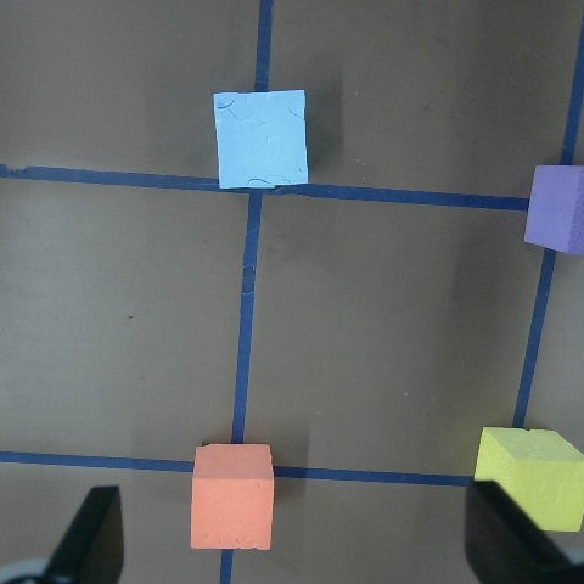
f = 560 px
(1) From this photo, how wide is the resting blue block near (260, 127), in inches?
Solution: About 2.2 in
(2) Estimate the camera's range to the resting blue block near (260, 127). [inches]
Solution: About 14.5 in
